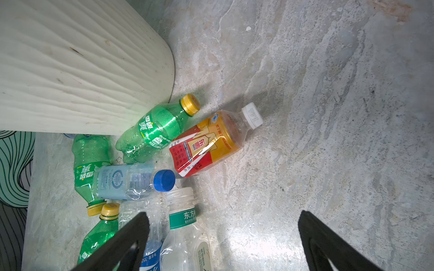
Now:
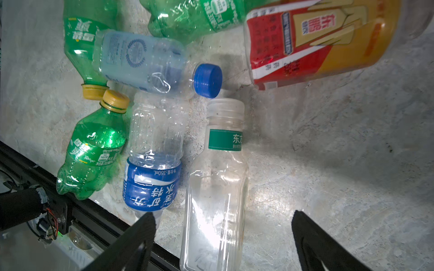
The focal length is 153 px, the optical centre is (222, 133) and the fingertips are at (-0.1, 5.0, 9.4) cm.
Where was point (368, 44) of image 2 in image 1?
[225, 145]
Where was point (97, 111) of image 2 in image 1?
[98, 223]
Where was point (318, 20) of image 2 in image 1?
[198, 142]
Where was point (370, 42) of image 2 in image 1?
[225, 145]
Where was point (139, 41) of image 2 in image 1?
[118, 171]
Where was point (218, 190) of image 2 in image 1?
[179, 261]
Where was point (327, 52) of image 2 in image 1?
[210, 154]
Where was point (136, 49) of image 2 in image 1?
[117, 177]
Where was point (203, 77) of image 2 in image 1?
[158, 180]
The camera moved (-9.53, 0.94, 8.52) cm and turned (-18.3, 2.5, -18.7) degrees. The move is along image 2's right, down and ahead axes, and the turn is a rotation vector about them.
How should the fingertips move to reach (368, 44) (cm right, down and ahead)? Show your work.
Match in image 1: (225, 145)
Lens distortion: small
With the camera's turn undone = (225, 145) rotated by (18.3, -2.5, 18.7) degrees = (222, 95)
Disparity in x = 222 − 368 = -146 px
Pixels from centre = 222 − 222 = 0 px
Depth = (focal length × move right − pixels from centre × move ahead) / disparity = (153 × (-9.53) − 0 × 8.52) / (-146) = (-1458.09 − 0) / (-146) = -1458.09 / (-146) = 10.0 cm
Right of the camera ≈ 9.5 cm
Down from the camera ≈ -5.5 cm
Offset = (right, down, depth) − fingertips = (9.5, -5.5, 10.0) − (-0.1, 5.0, 9.4) = (9.6, -10.5, 0.6) cm
If I closed now, would that point be between the fingertips? no
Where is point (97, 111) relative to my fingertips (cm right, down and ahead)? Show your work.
Match in image 1: (98, 223)
Lens distortion: small, but non-square pixels can throw off triangulation
Depth ≈ 21.2 cm
Right of the camera ≈ -17.4 cm
Down from the camera ≈ -2.9 cm
Offset = (right, down, depth) − fingertips = (-17.4, -2.9, 21.2) − (-0.1, 5.0, 9.4) = (-17.3, -7.9, 11.8) cm
If I closed now, would that point be between the fingertips? no
